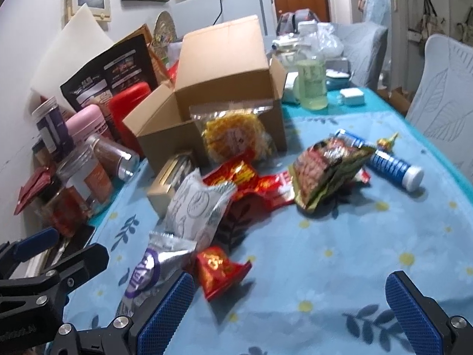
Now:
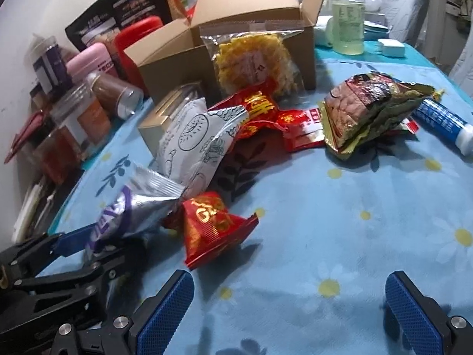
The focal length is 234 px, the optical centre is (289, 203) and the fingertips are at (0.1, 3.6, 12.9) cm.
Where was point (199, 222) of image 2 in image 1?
[211, 269]
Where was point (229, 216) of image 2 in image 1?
[232, 263]
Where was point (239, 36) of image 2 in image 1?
[221, 115]
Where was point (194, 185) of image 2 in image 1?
[202, 242]
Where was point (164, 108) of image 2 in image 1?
[165, 176]
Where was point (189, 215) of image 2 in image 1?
[203, 264]
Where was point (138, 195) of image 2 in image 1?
[162, 253]
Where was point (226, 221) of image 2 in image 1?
[230, 267]
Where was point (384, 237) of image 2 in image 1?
[342, 267]
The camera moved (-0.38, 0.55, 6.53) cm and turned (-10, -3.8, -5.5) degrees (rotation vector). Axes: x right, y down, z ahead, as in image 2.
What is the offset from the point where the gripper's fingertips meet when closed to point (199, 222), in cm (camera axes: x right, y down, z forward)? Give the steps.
Match in image 1: (211, 269)
Lens distortion: too large to triangulate
Estimated depth ~ 13.1 cm
Right of the camera ~ -5.3 cm
Down from the camera ~ 1.2 cm
Offset = (right, down, depth) - fingertips = (-5.3, 1.2, 13.1) - (0.1, 3.6, 12.9) = (-5.4, -2.4, 0.2) cm
If I closed now, would that point be between the fingertips? no
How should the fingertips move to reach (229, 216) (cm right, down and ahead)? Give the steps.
Match in image 1: (232, 263)
Lens distortion: too large to triangulate
Estimated depth ~ 14.0 cm
Right of the camera = (x - centre x) * depth / focal length = (229 - 289) * 14.0 / 234 = -3.6 cm
Down from the camera = (y - centre y) * depth / focal length = (216 - 203) * 14.0 / 234 = 0.8 cm
Offset = (right, down, depth) - fingertips = (-3.6, 0.8, 14.0) - (0.1, 3.6, 12.9) = (-3.7, -2.8, 1.1) cm
If I closed now, would that point be between the fingertips? no
